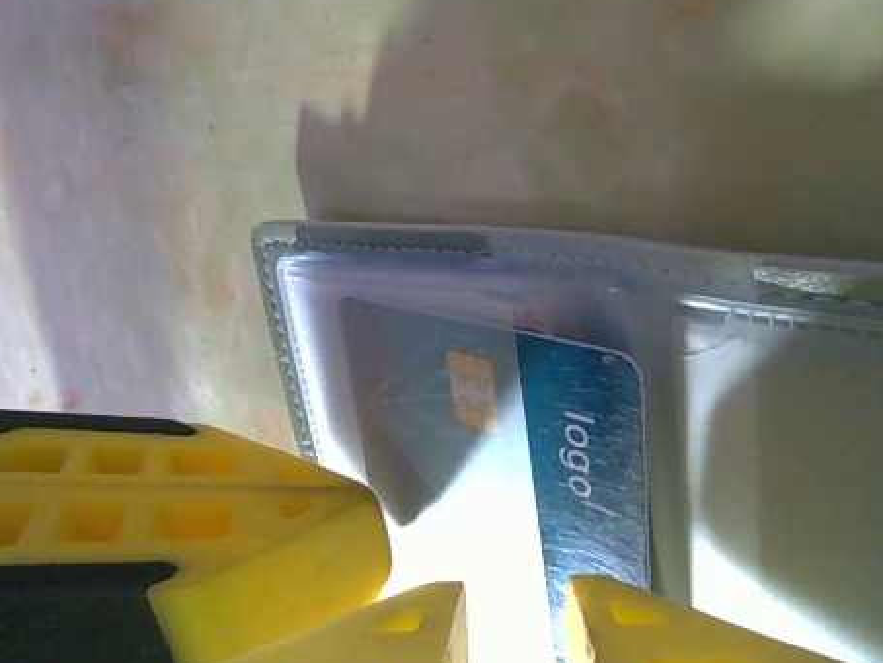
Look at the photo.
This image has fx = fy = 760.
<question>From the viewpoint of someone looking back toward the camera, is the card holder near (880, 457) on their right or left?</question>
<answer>left</answer>
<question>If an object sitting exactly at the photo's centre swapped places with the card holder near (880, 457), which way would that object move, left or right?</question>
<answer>right</answer>
